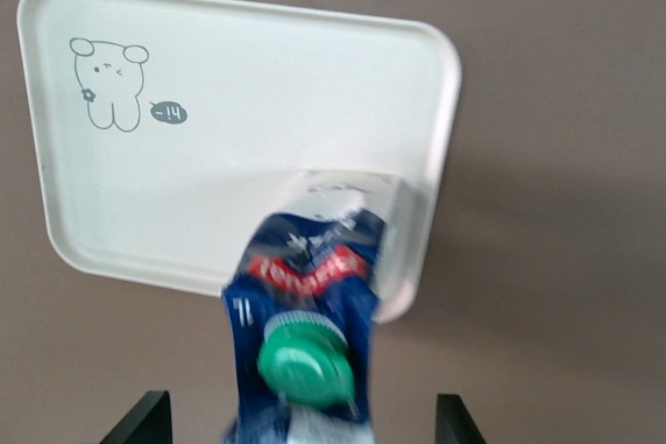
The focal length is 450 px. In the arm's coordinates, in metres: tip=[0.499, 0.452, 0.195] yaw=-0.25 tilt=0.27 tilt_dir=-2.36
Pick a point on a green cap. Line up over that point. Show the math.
Green cap: pixel (303, 363)
Where the gripper would land: (308, 406)
Offset right in the image ≈ -0.001 m
Offset up in the image ≈ 0.023 m
Image right, in the arm's axes = (cos(yaw), sin(yaw)) = (cos(-0.25), sin(-0.25)) = (0.969, -0.247)
Image up, in the arm's axes = (-sin(yaw), cos(yaw)) = (0.247, 0.969)
Move = offset right · image right + offset up · image up = -0.001 · (0.969, -0.247) + 0.023 · (0.247, 0.969) = (0.005, 0.023) m
New position = tip + move = (0.499, 0.452) + (0.005, 0.023) = (0.504, 0.475) m
Distance to move = √(0.005² + 0.023²) = 0.024 m
Lined up already (within 0.02 m)? 0.024 ≥ 0.02, so no
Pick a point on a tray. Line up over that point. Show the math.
Tray: pixel (181, 106)
Where the gripper would land: (308, 406)
Offset right in the image ≈ -0.132 m
Offset up in the image ≈ 0.093 m
Image right, in the arm's axes = (cos(yaw), sin(yaw)) = (cos(-0.25), sin(-0.25)) = (0.969, -0.247)
Image up, in the arm's axes = (-sin(yaw), cos(yaw)) = (0.247, 0.969)
Move = offset right · image right + offset up · image up = -0.132 · (0.969, -0.247) + 0.093 · (0.247, 0.969) = (-0.105, 0.123) m
New position = tip + move = (0.499, 0.452) + (-0.105, 0.123) = (0.394, 0.575) m
Distance to move = √((-0.105)² + 0.123²) = 0.162 m
Lined up already (within 0.02 m)? 0.162 ≥ 0.02, so no
